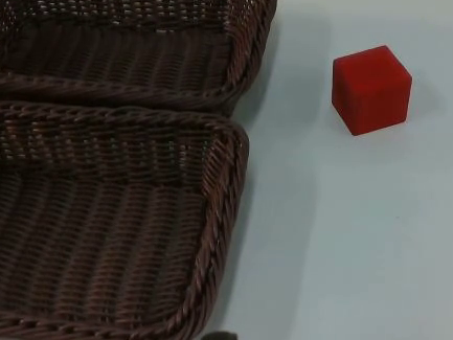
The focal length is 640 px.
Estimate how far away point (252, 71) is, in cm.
50.4
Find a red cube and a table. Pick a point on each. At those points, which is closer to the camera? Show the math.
Red cube: pixel (371, 88), depth: about 51.0 cm
Table: pixel (434, 266), depth: about 45.1 cm
Depths: 45.1 < 51.0
Answer: table
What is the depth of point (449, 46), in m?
0.610
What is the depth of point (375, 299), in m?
0.436
